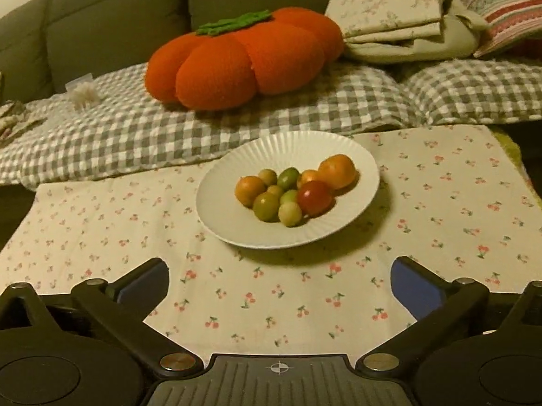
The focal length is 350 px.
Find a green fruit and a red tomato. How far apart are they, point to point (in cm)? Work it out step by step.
Green fruit: at (265, 205), depth ≈ 37.5 cm
Red tomato: at (315, 196), depth ≈ 36.0 cm
Difference in the image plane ≈ 5.3 cm
Depth difference = 37.5 - 36.0 = 1.5 cm
Distance = sqrt(difference in the image plane^2 + depth difference^2) = sqrt(5.3^2 + 1.5^2) = 5.5 cm
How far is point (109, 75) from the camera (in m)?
0.90
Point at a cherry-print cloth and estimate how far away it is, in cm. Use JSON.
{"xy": [451, 205], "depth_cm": 35.3}
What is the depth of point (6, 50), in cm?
96.0
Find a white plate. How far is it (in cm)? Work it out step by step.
Location: (232, 222)
Edges: (197, 214), (376, 165)
Span in pixels = sqrt((376 - 197)^2 + (214 - 165)^2) = 186 px
Real span ≈ 20.5 cm
Depth = focal length * real span / span in pixels = 350 * 20.5 / 186 = 38.6 cm
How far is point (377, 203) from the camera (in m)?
0.39
